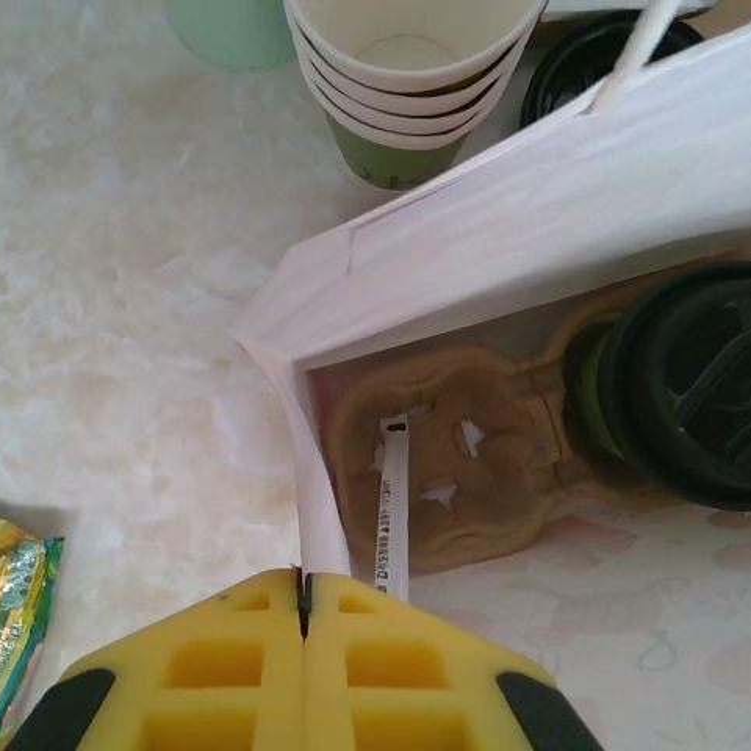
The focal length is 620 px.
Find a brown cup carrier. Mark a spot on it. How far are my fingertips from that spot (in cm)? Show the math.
Where the fingertips would meet: at (306, 605), depth ≈ 9.4 cm
Brown cup carrier: at (532, 462), depth ≈ 27.9 cm
Forward = object depth - fingertip depth = 27.9 - 9.4 = 18.5 cm
Right of the fingertips ≈ 10.4 cm
Down from the fingertips ≈ 0.3 cm
Distance = sqrt(forward^2 + right^2 + down^2) = sqrt(18.5^2 + 10.4^2 + 0.3^2) = 21.2 cm
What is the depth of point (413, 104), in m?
0.21
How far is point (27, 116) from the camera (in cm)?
37.2
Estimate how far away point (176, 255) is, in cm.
36.0
